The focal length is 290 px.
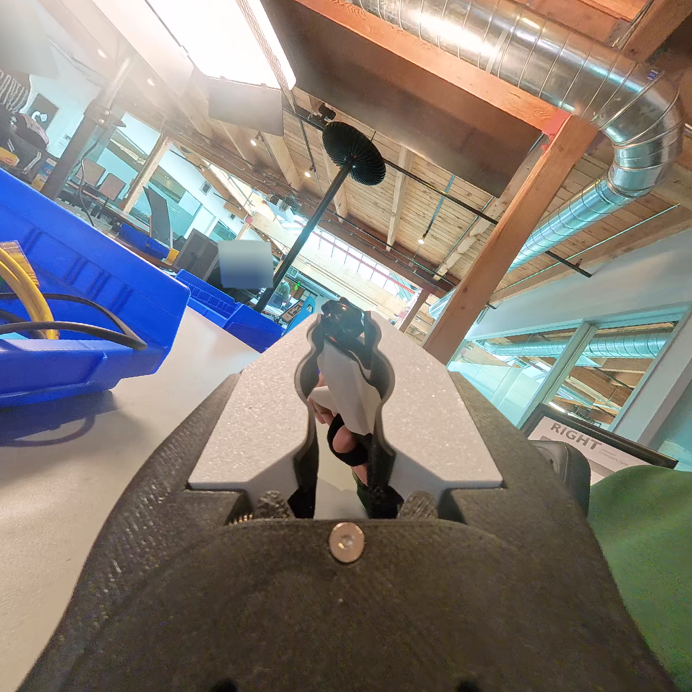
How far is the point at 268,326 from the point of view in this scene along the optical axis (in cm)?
87.2

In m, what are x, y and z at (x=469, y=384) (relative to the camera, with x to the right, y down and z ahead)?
(0.038, 0.012, 0.090)

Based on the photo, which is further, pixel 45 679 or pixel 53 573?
pixel 53 573

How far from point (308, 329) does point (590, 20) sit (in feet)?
9.412

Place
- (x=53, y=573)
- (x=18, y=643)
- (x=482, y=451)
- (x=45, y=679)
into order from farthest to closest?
(x=53, y=573) → (x=18, y=643) → (x=482, y=451) → (x=45, y=679)

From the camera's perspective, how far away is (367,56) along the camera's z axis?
207.4 centimetres

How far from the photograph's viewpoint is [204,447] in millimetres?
71

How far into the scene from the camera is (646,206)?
2.559 metres

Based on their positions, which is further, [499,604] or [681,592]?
[681,592]

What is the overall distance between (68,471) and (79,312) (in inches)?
5.63

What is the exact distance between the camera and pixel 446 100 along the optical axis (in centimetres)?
201.3

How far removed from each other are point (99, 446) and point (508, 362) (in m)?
5.089

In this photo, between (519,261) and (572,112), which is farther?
(519,261)

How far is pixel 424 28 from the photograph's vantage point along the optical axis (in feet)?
5.015

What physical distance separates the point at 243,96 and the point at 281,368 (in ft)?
2.461

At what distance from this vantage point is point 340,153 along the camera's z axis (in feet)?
5.312

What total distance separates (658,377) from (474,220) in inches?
121.78

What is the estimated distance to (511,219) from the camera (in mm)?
1738

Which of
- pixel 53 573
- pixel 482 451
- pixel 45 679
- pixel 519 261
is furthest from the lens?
pixel 519 261

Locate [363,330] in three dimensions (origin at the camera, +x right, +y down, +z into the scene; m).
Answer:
(0.009, -0.008, 0.147)

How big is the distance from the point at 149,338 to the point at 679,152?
2.405m

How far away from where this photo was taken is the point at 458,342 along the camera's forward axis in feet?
5.724

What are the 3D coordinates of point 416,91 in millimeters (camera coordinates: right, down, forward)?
(495, -1788, 2043)
